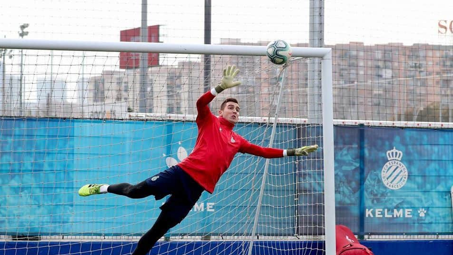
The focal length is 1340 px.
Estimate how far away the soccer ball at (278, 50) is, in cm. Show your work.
Endpoints: (278, 39), (278, 65)
Physical span ≈ 28.2 cm
Span in the image = 65 − 39 = 26 px
Depth = focal length × physical span ÷ span in the image = 1340 × 28.2 ÷ 26 = 1453.4 cm
